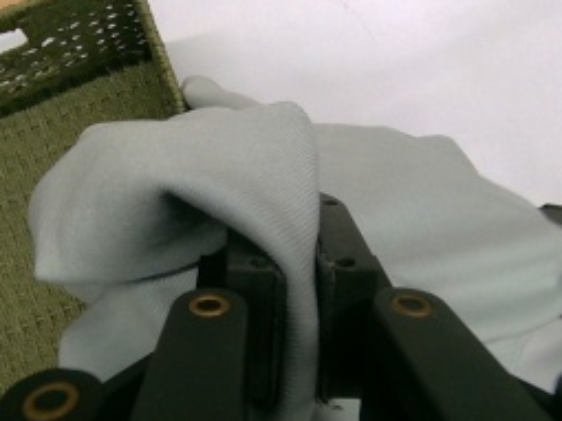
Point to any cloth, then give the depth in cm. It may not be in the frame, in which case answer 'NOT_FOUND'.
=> (208, 203), 8.7 cm
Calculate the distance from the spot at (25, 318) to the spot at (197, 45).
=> approximately 27.5 cm
